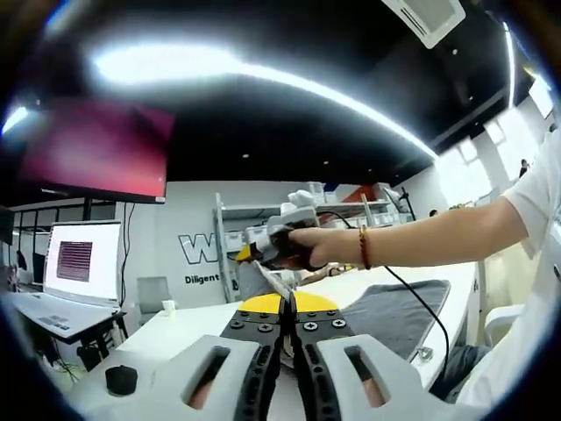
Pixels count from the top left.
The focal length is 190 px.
[request] what's the real distance the small white cup at column 168, row 306 to the grey towel at column 398, row 311
Measure in feet.
[reply] Approx. 3.3 ft
[request] Tell me the distance from the camera to the spot at column 350, row 125. Measure in feet.
[reply] Approx. 9.0 ft
[request] From the camera's point of view, is the white table at column 175, row 337 more than 0.68 ft away?
[reply] Yes
[request] What's farther from the viewpoint: the small white cup at column 168, row 306 or the grey towel at column 398, row 311?
[reply] The small white cup
[request] What depth does the camera see the spot at column 386, row 160 at? Measure in feet.
[reply] Approx. 12.9 ft
